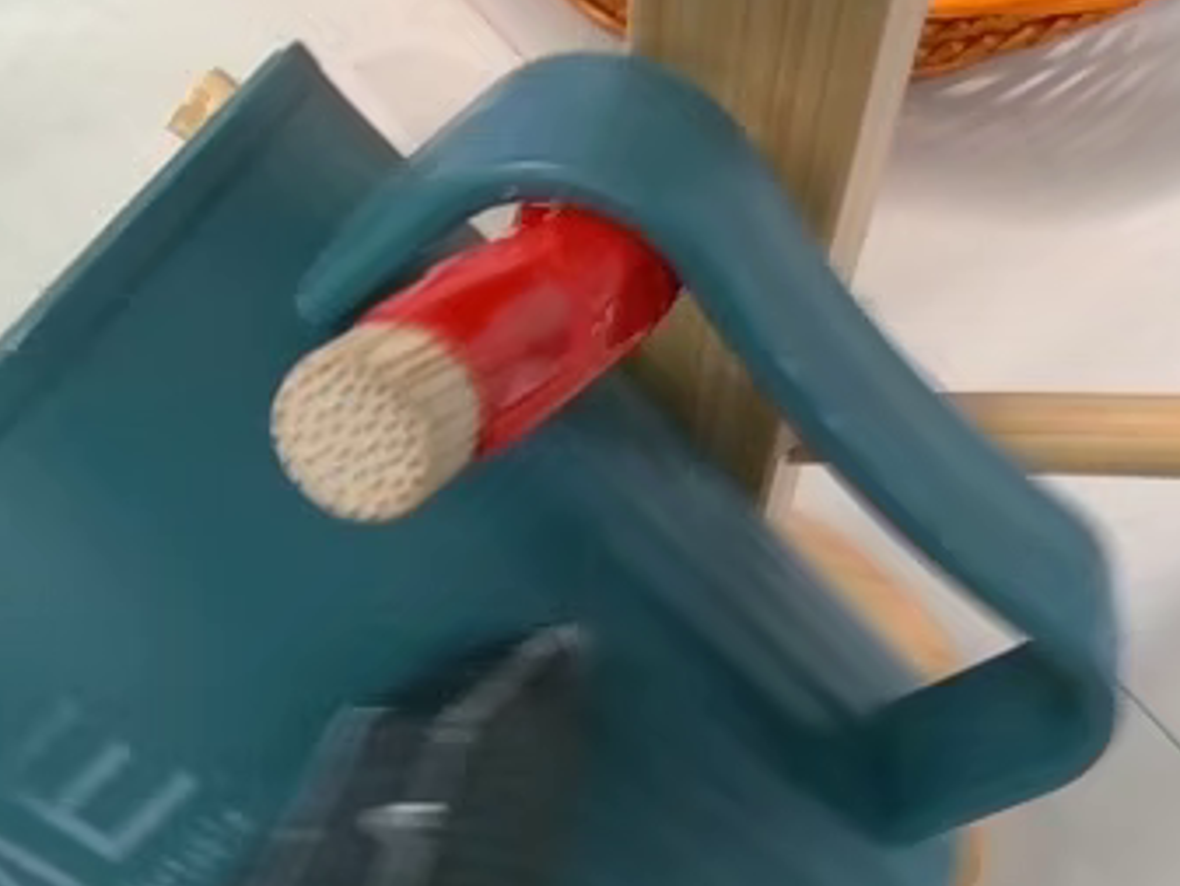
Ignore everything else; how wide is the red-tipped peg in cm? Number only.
1.1

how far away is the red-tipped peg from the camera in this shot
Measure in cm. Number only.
8.0

